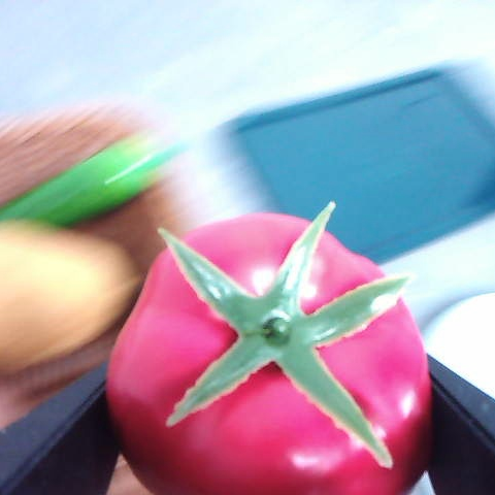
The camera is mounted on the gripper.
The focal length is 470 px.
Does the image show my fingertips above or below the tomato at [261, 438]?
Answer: above
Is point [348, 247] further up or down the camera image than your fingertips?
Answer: up
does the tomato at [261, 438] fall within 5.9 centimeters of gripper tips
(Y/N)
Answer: Y
